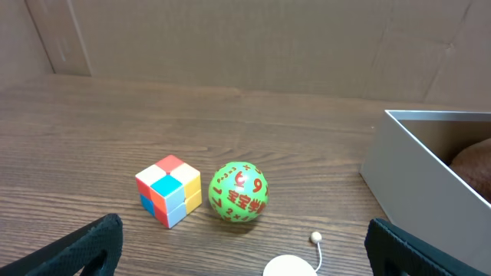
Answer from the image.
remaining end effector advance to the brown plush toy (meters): 0.184
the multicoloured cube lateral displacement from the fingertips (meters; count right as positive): -0.080
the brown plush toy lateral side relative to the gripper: right
